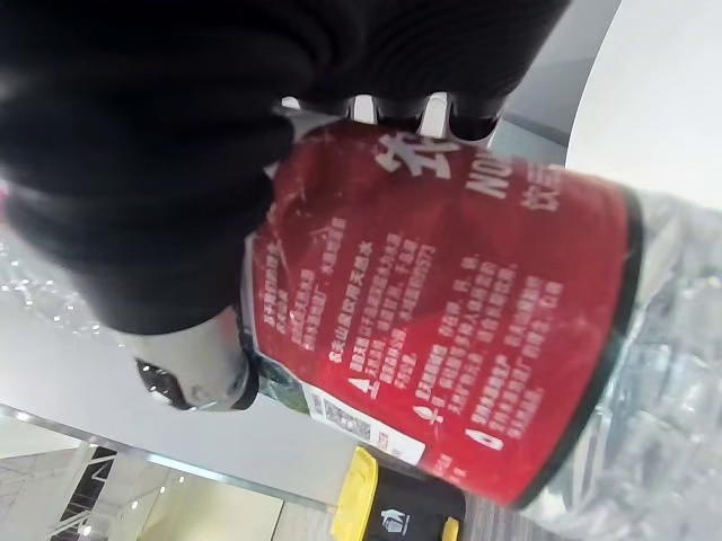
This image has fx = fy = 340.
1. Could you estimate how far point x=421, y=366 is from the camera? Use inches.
2.9
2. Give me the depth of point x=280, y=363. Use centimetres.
8.6
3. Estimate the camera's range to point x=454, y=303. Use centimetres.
7.0
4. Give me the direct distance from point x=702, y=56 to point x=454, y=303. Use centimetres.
33.7
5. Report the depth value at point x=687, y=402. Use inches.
2.5
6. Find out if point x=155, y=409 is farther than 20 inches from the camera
Yes
